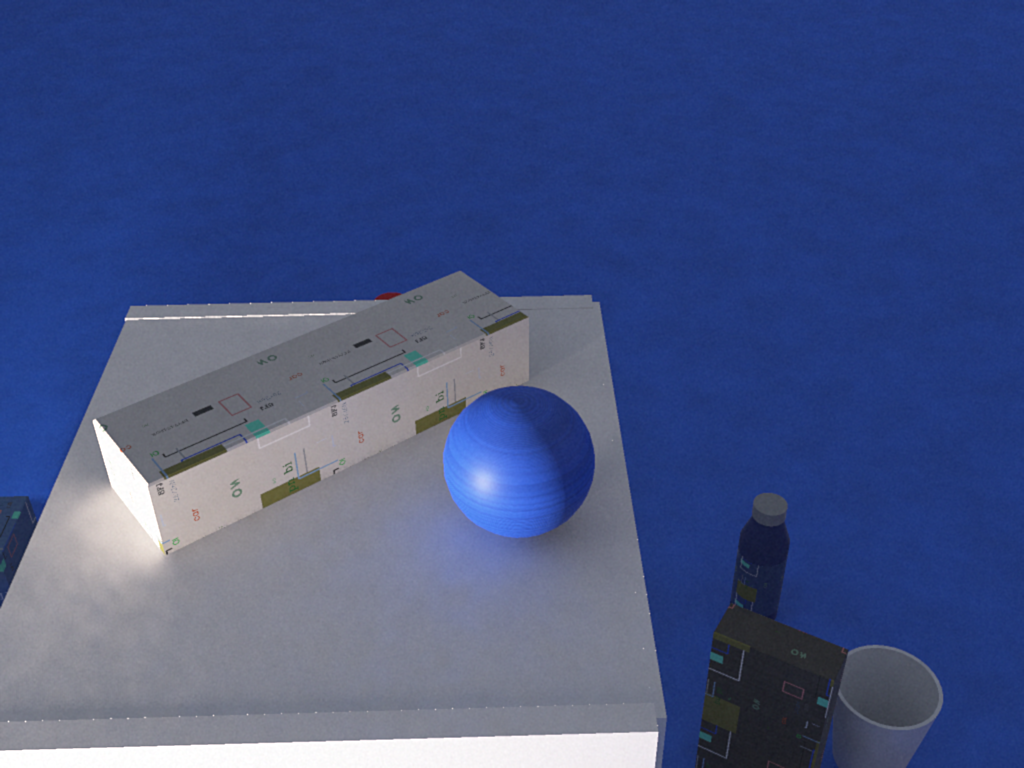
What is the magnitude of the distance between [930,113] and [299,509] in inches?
73.33

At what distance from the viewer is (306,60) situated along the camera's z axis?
2279 mm

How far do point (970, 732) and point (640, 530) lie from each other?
365 millimetres

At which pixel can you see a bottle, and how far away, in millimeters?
(762,557), 1044 millimeters

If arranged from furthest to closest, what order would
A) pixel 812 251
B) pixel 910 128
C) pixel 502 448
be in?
pixel 910 128 → pixel 812 251 → pixel 502 448

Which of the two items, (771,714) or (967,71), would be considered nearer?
(771,714)

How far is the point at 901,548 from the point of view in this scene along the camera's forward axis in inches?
46.51

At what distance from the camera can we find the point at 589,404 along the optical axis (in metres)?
0.508

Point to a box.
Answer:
(309, 407)

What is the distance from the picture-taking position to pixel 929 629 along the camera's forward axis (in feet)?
3.592

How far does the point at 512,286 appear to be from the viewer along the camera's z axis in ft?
5.234

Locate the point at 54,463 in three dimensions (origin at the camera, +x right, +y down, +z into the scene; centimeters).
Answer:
(-51.5, 8.9, 130.4)

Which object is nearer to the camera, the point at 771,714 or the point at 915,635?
the point at 771,714

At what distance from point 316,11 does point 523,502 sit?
2.304 metres

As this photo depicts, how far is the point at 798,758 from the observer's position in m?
0.898

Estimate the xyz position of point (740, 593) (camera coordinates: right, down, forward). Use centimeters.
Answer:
(21.4, 19.6, 108.4)

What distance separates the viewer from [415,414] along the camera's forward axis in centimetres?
48.5

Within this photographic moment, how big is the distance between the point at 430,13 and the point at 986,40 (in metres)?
1.144

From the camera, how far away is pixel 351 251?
1677mm
